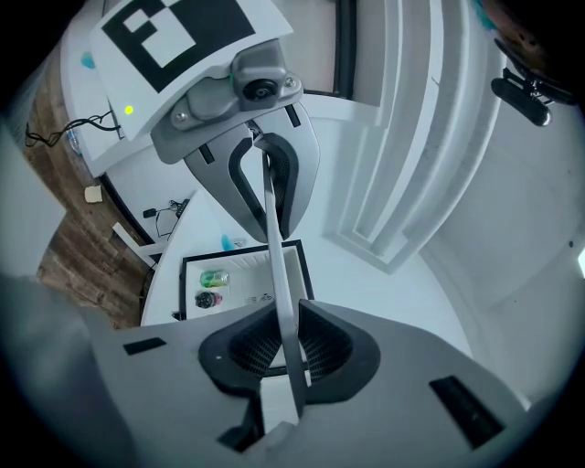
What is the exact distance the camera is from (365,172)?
0.930 metres

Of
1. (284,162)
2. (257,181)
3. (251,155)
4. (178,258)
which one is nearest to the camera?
(284,162)

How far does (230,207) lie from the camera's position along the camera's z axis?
9.5 centimetres

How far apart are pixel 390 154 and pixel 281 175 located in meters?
1.174

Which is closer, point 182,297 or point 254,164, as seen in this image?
point 182,297

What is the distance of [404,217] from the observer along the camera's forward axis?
832mm

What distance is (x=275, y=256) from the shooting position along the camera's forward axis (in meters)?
0.105

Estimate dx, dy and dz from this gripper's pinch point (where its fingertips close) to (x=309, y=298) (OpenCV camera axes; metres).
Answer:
(0.065, 0.159, 0.307)

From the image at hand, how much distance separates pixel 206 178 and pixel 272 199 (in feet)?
0.164

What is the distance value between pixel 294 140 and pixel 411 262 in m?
1.577

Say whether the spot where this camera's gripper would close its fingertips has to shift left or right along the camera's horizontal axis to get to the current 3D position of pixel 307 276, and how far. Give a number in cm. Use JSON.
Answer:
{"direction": "right", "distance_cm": 6.2}

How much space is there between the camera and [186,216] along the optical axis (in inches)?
21.42

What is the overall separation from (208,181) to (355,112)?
0.866m

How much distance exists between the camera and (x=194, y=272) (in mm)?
463

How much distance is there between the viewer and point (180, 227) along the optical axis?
0.487m

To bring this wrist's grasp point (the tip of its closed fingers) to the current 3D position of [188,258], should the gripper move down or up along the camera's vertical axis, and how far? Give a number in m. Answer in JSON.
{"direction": "down", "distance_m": 0.046}

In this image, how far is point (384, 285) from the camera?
3.132ft

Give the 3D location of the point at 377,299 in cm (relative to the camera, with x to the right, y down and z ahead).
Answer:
(65.7, 50.9, 88.4)

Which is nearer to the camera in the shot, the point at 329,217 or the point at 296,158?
the point at 296,158

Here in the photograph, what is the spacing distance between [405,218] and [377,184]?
0.379m

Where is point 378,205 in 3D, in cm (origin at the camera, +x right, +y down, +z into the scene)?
(77.1, -23.8, 108.3)

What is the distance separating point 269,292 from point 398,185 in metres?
1.154

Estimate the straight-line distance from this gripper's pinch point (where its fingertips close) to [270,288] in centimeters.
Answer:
56.2

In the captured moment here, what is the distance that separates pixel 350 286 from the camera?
97.3 centimetres

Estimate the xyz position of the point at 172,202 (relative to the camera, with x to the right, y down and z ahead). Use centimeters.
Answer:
(-75.4, -18.9, 70.6)

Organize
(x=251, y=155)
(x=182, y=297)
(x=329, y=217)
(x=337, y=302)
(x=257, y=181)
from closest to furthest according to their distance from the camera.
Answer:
(x=182, y=297)
(x=251, y=155)
(x=257, y=181)
(x=337, y=302)
(x=329, y=217)

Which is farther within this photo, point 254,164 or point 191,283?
point 254,164
